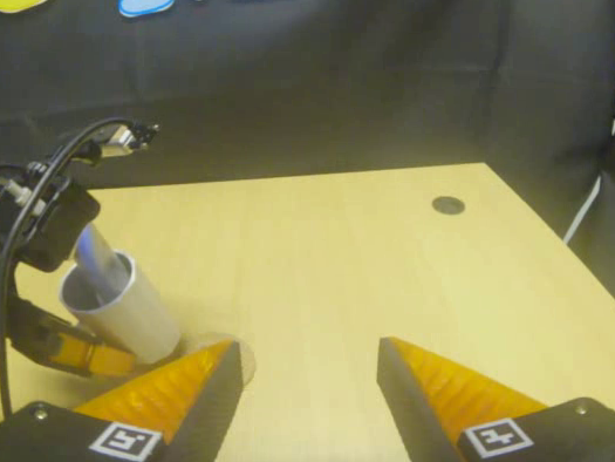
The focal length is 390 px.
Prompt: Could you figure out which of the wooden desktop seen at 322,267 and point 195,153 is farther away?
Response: point 195,153

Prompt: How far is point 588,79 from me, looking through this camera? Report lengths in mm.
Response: approximately 468 mm

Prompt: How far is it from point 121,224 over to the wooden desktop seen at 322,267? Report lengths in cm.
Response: approximately 35.5 cm

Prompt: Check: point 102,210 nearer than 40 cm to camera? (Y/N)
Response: N

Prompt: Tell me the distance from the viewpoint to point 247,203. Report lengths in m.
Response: approximately 0.620 m

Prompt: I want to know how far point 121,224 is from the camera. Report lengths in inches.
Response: approximately 22.8 in

